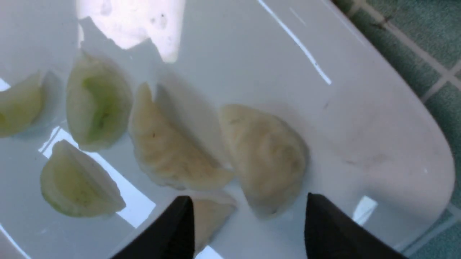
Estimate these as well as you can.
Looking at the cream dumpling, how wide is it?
About 3.4 centimetres

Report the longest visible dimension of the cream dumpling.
About 4.9 centimetres

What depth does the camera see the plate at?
About 12.9 centimetres

